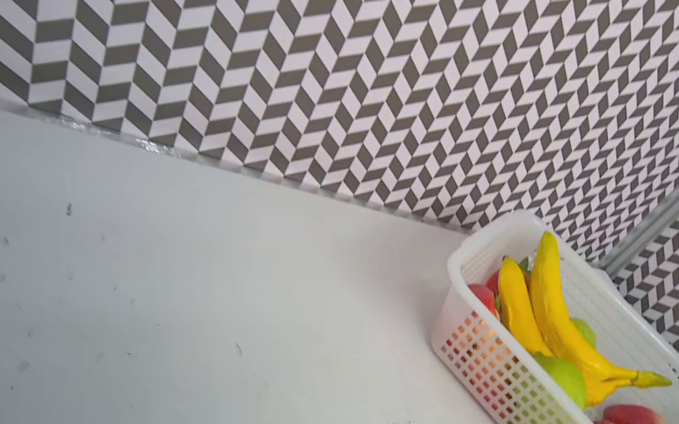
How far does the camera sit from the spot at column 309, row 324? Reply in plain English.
Along the camera's viewing axis, the spot at column 309, row 324 is 44.3 cm out.
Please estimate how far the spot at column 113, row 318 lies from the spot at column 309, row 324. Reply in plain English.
The distance of the spot at column 113, row 318 from the spot at column 309, row 324 is about 16.0 cm.
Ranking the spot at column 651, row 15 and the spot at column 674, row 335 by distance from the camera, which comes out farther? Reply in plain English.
Between the spot at column 651, row 15 and the spot at column 674, row 335, the more distant from the lens is the spot at column 674, row 335.
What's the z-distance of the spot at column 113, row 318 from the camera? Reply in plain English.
The camera's distance to the spot at column 113, row 318 comes out to 37.0 cm.
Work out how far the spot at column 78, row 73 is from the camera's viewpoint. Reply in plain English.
As far as I can tell, the spot at column 78, row 73 is 50.0 cm from the camera.
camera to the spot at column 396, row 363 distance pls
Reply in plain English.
The range from the camera to the spot at column 396, row 363 is 45.2 cm.
